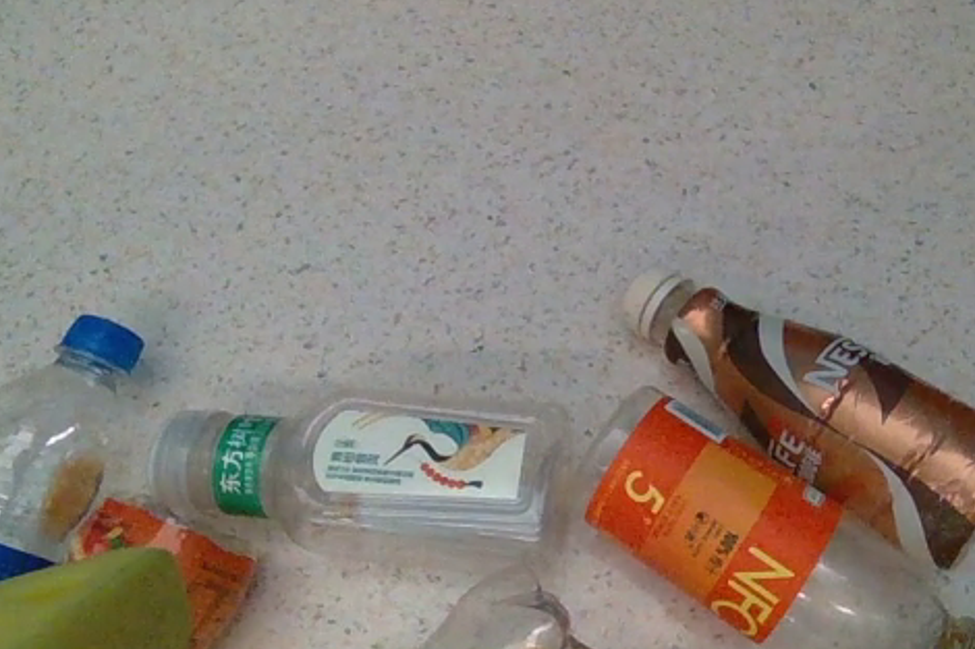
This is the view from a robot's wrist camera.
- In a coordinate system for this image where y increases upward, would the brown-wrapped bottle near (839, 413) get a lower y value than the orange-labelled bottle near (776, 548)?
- no
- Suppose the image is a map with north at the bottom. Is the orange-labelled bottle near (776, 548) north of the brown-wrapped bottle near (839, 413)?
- yes
